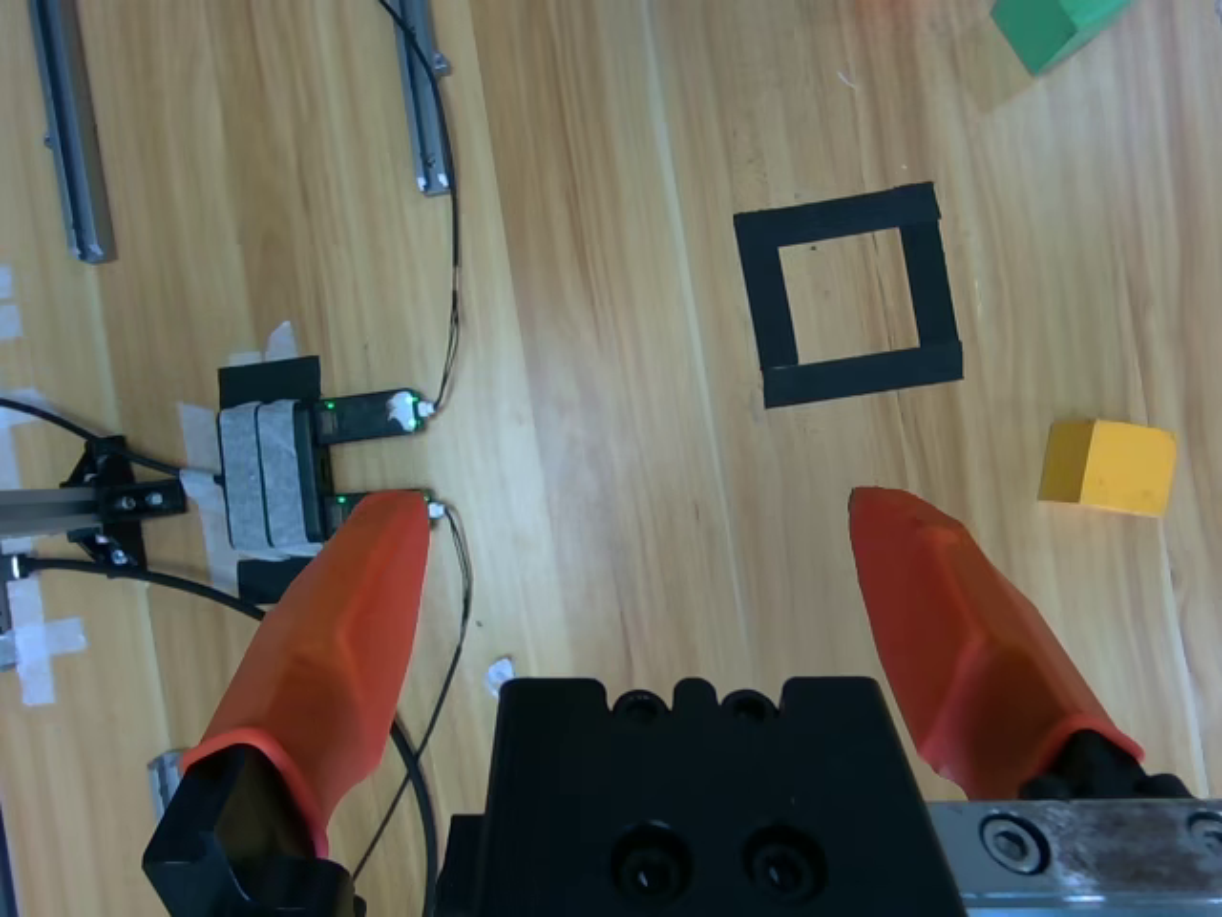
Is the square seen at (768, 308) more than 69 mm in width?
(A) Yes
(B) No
(A)

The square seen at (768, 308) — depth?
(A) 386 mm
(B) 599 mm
(A)

